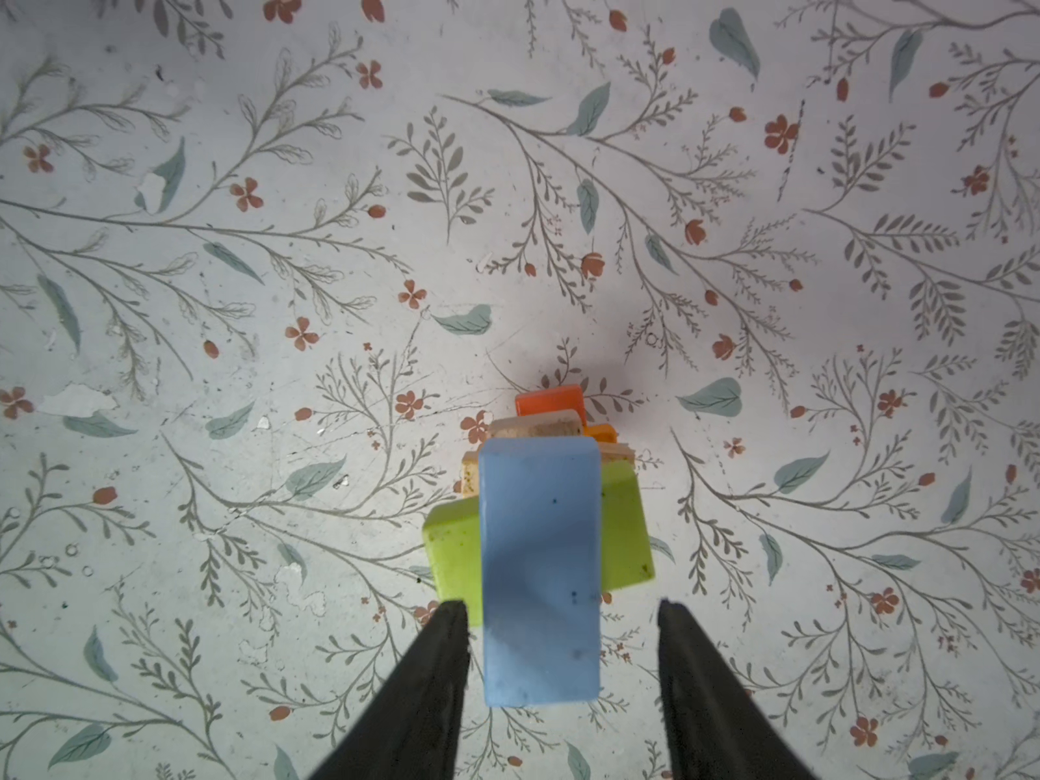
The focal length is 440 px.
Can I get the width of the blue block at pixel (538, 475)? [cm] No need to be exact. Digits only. 3
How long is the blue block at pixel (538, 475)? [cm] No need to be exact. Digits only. 6
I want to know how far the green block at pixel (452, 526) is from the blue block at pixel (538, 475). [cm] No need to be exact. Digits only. 3
